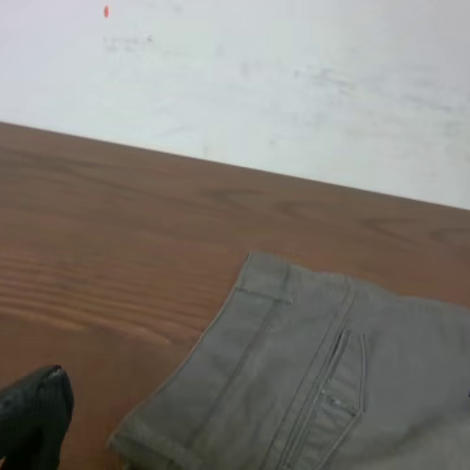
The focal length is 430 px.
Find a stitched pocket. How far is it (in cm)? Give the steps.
Pixel: (336, 411)
Edges: (316, 398), (359, 416)
Apparent span = sqrt((359 - 316)^2 + (416 - 398)^2) = 47 px
True span ≈ 3.2 cm
Depth = focal length * true span / apparent span = 430 * 3.2 / 47 = 29.3 cm
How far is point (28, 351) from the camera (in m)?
0.284
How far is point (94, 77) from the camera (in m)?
0.538
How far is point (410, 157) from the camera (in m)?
0.603
